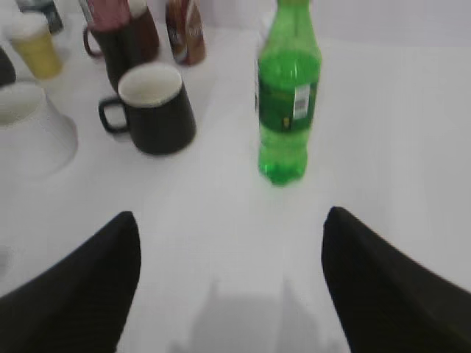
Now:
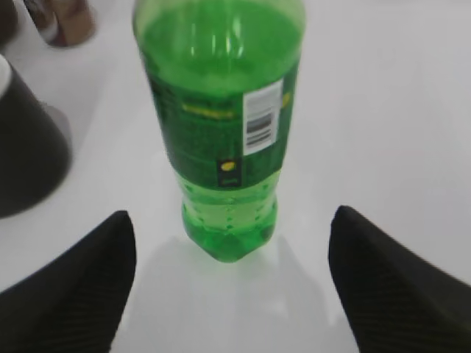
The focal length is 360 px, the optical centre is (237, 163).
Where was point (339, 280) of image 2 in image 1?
on the gripper
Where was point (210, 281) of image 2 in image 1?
[269, 191]
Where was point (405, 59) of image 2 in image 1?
[404, 83]
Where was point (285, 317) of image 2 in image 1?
[307, 210]
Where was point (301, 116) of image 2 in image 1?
[329, 114]
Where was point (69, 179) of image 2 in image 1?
[195, 138]
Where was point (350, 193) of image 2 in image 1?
[353, 157]
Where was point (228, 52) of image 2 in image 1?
[291, 73]
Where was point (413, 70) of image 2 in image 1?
[408, 91]
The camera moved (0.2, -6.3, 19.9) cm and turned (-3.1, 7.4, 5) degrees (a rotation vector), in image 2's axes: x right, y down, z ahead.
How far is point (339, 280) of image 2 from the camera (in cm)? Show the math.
Match in image 1: it moves with the camera, so can't triangulate
Depth by eye ~ 11.3 cm
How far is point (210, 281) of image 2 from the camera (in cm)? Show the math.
Match in image 1: (269, 191)
Lens distortion: small
Corrected for the turn = (269, 191) rotated by (3.1, -7.4, -5) degrees = (224, 171)
Disparity in y = 171 - 281 = -110 px
Pixels from centre = 171 - 163 = 8 px
Depth = (focal length * move down - pixels from centre * move ahead) / disparity = (360 * (-6.3) - 8 * 19.9) / (-110) = (-2268 - 159.2) / (-110) = -2427.2 / (-110) = 22.1 cm
